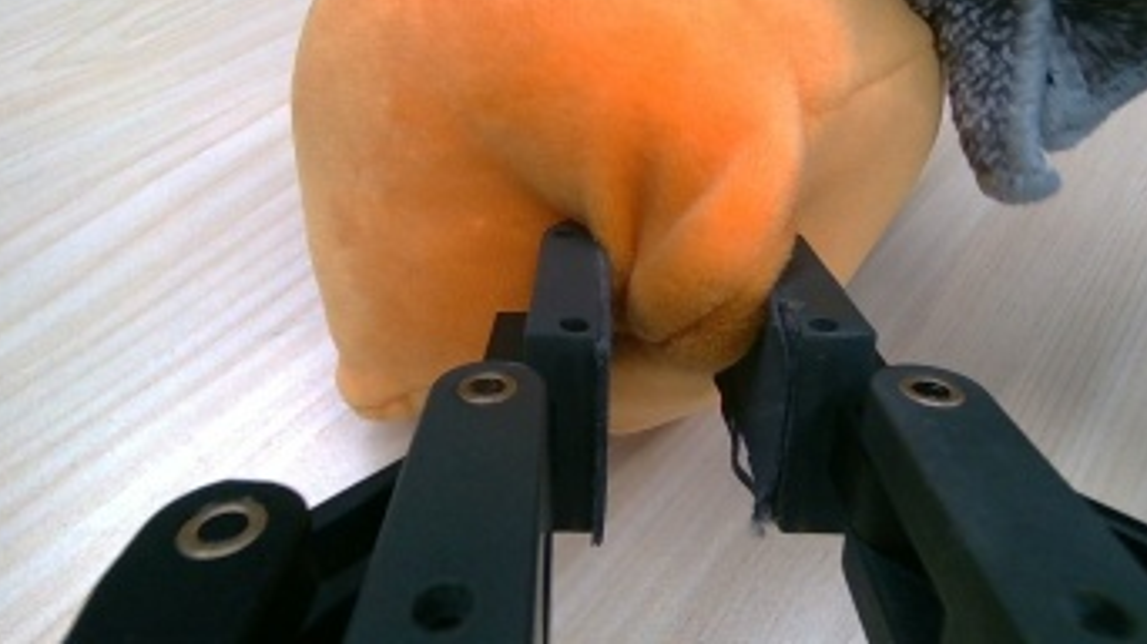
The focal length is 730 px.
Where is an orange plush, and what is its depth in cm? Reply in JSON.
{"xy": [622, 48], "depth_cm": 7.8}
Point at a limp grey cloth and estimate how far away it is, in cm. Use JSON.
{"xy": [1071, 18], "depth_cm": 12.6}
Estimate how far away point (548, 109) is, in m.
0.081
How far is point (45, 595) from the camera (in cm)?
13.7
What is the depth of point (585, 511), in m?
0.077
